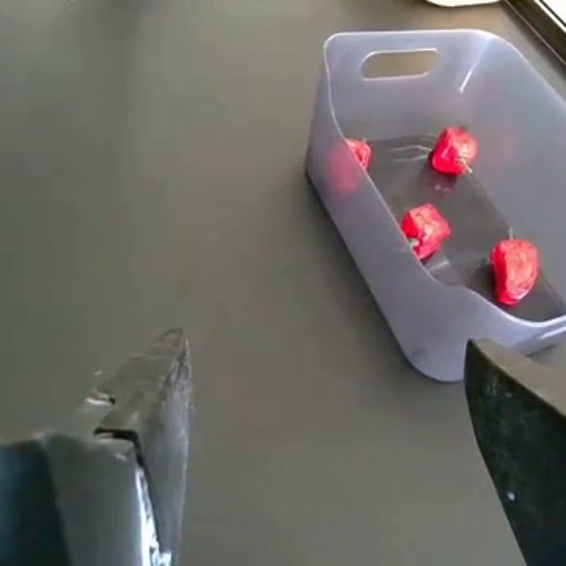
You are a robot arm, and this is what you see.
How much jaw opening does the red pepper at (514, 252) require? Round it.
1 inch
